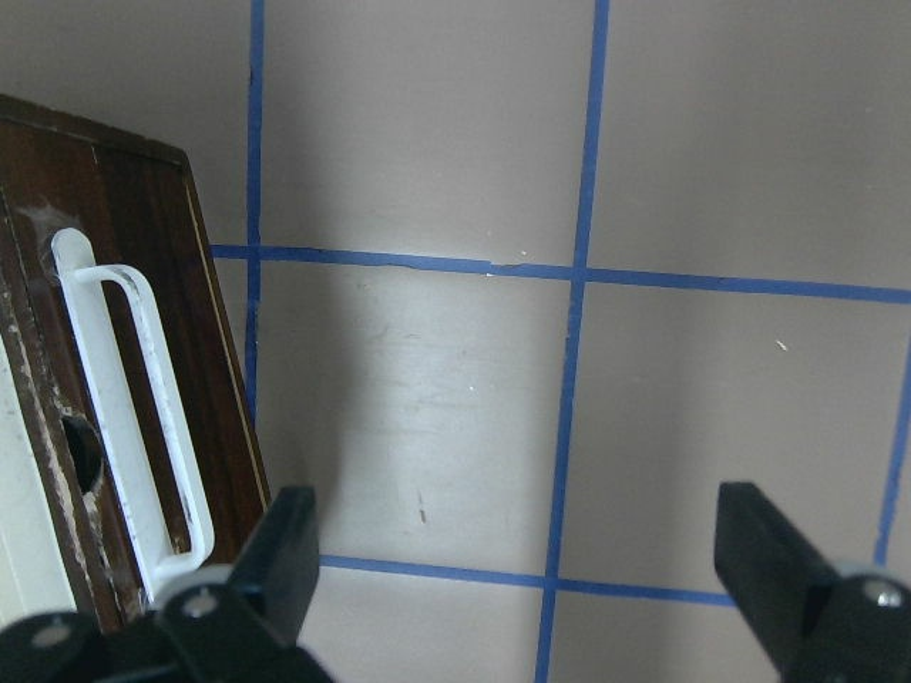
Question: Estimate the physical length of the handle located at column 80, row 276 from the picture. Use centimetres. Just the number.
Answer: 16

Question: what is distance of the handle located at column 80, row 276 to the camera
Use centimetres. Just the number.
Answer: 33

